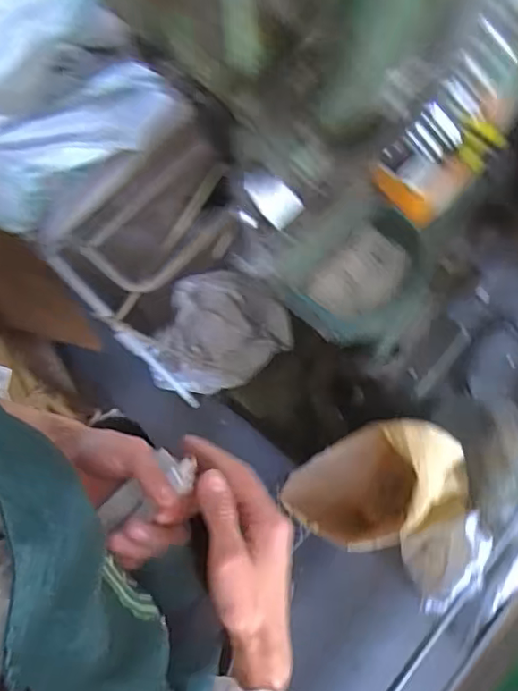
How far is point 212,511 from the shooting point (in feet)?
1.164

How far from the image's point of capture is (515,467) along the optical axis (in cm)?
127.0

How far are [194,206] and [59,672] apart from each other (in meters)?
1.468

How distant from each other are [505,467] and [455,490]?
0.440 feet

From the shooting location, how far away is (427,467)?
1086 mm

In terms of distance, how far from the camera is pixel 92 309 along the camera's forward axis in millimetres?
1323

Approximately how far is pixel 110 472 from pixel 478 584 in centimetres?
106.8

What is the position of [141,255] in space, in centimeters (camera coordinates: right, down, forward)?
(-30.2, -22.2, 153.9)

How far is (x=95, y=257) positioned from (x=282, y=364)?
0.575 meters

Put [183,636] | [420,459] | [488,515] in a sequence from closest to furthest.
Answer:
[183,636], [420,459], [488,515]

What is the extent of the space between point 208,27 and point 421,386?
50.32 inches

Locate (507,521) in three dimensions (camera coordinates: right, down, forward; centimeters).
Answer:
(57.6, 41.0, 123.7)

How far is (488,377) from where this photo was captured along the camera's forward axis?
1.455 meters

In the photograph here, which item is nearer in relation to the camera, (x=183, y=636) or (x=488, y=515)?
(x=183, y=636)

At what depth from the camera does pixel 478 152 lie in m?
0.546

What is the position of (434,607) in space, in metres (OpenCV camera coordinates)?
(0.395, 0.591, 1.181)

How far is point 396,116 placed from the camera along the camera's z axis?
0.263 metres

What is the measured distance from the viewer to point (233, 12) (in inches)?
9.31

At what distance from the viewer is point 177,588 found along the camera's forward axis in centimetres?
44.8

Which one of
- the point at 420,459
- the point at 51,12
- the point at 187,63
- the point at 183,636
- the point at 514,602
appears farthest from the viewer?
the point at 514,602

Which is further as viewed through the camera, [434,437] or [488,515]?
[488,515]

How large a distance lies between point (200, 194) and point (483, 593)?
4.068 feet

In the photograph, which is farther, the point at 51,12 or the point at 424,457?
the point at 424,457
